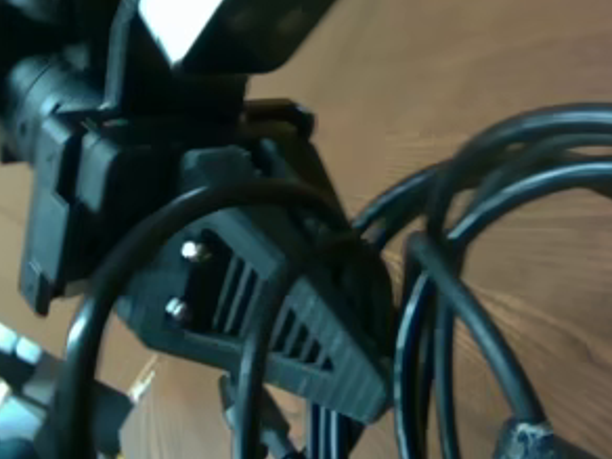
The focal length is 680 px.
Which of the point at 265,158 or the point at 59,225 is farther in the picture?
the point at 265,158

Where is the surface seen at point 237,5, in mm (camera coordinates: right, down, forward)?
(-17, -55, 166)

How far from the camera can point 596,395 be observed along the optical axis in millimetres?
380

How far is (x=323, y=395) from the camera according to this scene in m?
0.181

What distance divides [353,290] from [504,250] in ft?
1.093

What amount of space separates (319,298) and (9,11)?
0.499 ft

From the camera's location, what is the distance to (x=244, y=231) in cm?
17.9

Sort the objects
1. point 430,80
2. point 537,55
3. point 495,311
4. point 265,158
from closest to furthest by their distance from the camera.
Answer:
1. point 265,158
2. point 495,311
3. point 537,55
4. point 430,80

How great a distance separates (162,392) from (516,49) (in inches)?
24.90

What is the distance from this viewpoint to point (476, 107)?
63.3cm

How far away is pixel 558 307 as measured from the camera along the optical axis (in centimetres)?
43.2

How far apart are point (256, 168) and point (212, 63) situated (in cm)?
4.0

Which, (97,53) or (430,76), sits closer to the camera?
(97,53)

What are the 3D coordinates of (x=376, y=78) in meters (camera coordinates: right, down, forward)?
(0.085, -0.192, 0.888)

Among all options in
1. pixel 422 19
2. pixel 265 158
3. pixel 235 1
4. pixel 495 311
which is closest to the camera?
pixel 235 1

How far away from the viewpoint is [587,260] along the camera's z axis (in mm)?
433

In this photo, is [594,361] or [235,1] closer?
[235,1]

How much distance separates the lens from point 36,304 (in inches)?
7.85

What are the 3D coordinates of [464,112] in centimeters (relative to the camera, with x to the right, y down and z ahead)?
(13.9, -10.7, 64.7)

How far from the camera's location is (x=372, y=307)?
0.189m

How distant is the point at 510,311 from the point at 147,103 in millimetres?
323

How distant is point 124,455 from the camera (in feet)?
3.111

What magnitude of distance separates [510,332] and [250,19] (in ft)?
1.091
